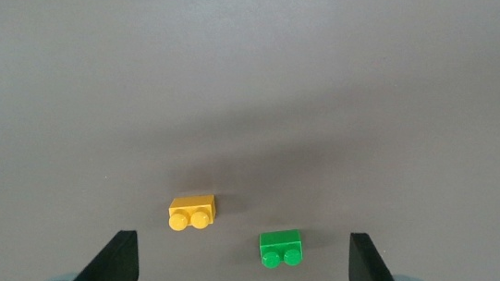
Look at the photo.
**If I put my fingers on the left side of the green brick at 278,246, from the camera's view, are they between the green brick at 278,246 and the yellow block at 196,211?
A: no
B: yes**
B: yes

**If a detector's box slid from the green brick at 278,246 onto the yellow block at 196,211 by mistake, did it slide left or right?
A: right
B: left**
B: left

